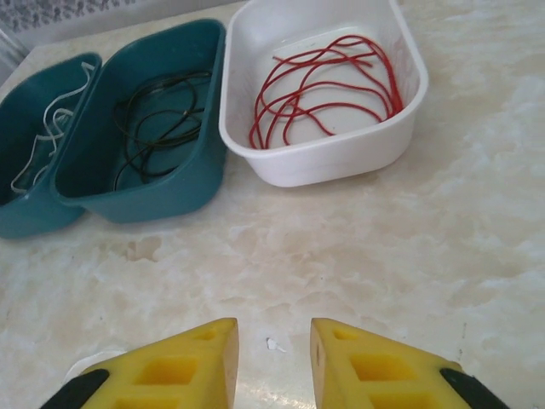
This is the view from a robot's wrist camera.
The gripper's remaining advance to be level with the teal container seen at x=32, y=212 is 8.7in.
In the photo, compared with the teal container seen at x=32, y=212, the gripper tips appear lower.
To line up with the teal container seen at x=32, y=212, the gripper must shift left.
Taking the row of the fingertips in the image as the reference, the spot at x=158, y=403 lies below it.
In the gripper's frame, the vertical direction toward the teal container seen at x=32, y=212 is down.
